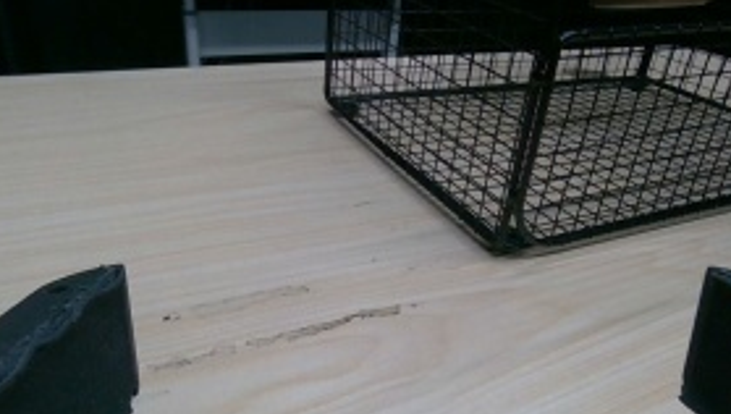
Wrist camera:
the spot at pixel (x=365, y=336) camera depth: 207 millimetres
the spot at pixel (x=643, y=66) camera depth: 540 millimetres
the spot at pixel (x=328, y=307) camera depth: 220 millimetres
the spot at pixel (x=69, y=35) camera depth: 1322 millimetres
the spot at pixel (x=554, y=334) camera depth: 216 millimetres
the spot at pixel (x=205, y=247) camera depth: 251 millimetres
